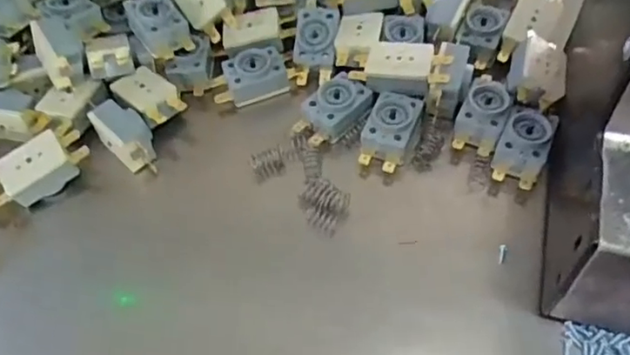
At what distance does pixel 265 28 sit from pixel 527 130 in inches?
6.92

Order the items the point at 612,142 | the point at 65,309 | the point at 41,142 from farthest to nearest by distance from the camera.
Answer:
the point at 41,142 > the point at 65,309 > the point at 612,142

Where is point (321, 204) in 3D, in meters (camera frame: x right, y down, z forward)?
(0.004, 0.015, 0.312)

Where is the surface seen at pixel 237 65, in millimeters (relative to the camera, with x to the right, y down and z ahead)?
(-49, -70, 362)

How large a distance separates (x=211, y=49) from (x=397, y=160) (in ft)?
0.492

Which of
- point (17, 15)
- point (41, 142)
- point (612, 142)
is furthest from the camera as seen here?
point (17, 15)

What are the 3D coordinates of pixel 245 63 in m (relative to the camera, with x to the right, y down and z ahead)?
(-0.044, -0.072, 0.363)

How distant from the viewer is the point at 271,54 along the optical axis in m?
0.366

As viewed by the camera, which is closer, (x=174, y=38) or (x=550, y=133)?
(x=550, y=133)

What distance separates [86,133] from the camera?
0.349m

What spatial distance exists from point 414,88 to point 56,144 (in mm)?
213

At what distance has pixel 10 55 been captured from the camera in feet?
1.175

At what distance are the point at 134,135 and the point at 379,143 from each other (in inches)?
5.53

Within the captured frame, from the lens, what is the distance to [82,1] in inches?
14.77

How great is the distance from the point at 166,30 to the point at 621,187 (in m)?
0.266

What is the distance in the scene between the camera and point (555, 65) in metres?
0.333

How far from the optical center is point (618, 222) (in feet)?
0.711

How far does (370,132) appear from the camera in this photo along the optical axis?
329mm

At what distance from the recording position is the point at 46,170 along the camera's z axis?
32.8 cm

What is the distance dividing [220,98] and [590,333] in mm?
245

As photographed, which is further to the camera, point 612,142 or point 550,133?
point 550,133

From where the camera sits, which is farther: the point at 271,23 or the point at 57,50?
the point at 271,23

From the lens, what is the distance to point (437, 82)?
33.3cm
